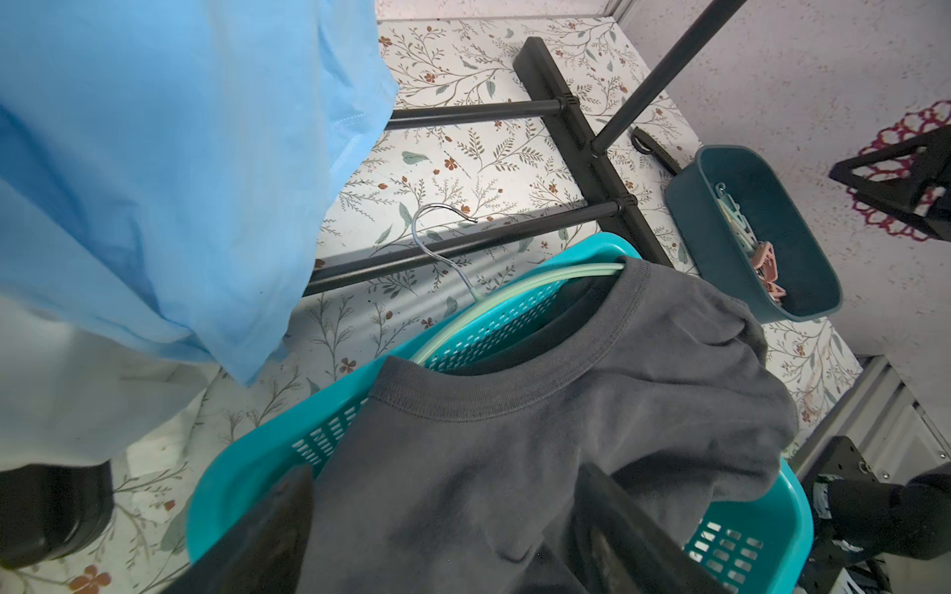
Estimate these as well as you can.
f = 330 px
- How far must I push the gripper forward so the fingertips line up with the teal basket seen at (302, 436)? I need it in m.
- 0.061 m
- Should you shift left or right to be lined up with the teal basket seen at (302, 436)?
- left
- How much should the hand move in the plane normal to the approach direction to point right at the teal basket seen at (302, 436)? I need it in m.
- 0.078 m to the left, 0.052 m down
